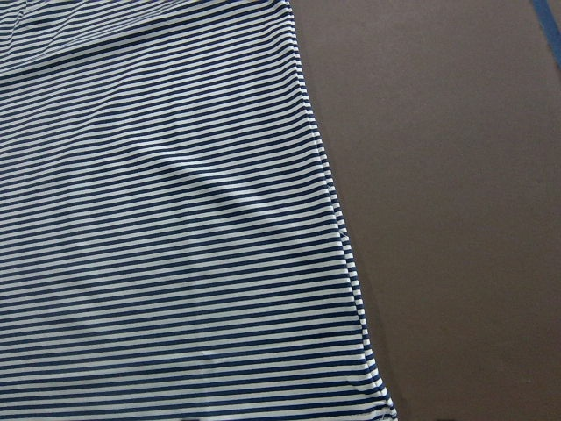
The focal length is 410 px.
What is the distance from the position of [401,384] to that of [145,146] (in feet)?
0.863

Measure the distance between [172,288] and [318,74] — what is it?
20.2 centimetres

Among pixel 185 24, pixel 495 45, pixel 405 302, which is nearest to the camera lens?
pixel 405 302

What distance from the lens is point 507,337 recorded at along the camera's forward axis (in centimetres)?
25.6

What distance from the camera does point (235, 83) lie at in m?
0.335

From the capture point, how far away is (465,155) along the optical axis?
0.285 m

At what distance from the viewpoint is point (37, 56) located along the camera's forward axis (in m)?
0.380

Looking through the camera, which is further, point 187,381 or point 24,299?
point 24,299

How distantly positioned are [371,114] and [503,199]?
4.33 inches

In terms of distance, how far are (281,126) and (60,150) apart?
0.196 metres

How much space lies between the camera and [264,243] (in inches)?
11.84

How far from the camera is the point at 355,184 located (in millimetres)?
299

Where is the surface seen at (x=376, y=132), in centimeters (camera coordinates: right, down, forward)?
(7.1, -5.8, 30.3)

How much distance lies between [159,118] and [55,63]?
123 mm

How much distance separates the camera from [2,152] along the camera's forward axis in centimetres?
36.6

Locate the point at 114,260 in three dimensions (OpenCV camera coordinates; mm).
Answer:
(-133, 41, 321)

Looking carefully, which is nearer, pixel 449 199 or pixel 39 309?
pixel 449 199

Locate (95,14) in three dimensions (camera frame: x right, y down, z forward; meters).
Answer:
(-0.172, -0.180, 0.373)

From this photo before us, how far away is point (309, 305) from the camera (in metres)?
0.285

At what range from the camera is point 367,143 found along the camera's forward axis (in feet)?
0.994

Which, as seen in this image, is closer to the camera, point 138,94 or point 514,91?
point 514,91

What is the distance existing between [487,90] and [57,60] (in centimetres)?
36.5

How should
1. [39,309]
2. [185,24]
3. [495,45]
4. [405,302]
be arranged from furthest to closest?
[185,24], [39,309], [495,45], [405,302]
